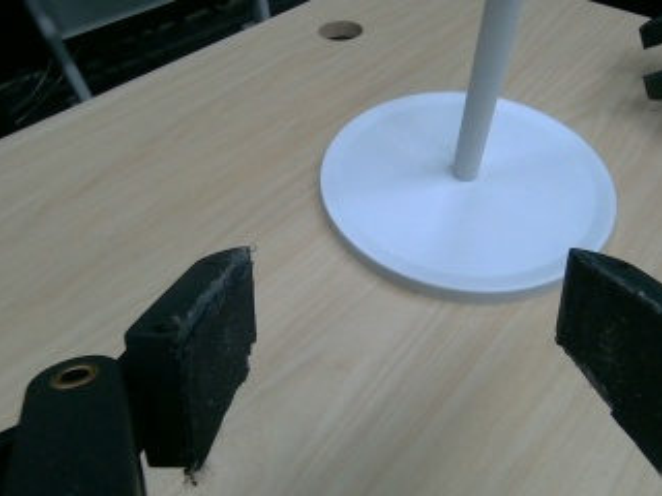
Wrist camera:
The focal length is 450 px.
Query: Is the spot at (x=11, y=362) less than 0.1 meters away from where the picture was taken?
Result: no
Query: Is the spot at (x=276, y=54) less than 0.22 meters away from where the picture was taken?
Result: no
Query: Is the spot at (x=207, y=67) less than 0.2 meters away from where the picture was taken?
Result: no
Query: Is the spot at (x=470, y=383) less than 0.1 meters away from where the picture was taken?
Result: no
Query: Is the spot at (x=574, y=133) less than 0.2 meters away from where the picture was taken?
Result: no
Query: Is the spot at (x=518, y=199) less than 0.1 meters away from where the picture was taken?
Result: no
